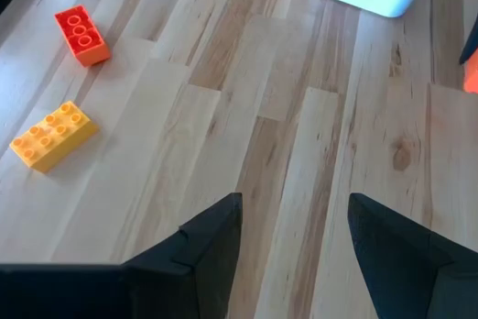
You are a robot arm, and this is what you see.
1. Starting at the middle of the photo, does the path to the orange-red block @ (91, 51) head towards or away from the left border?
towards
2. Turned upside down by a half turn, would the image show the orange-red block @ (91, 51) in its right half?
yes
